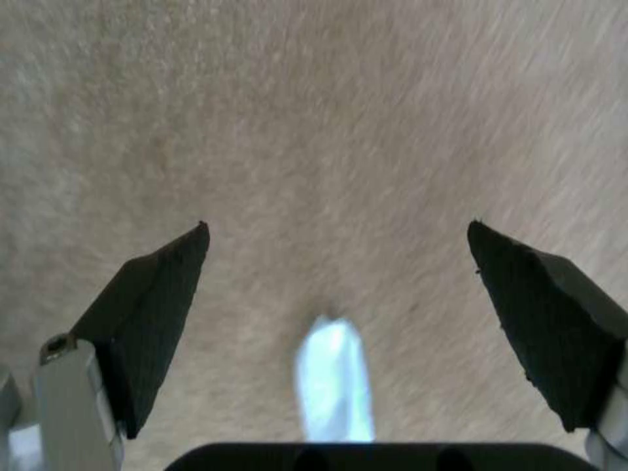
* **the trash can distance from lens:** can't see any trash can
* **distance from camera to the scrap:** 26 centimeters
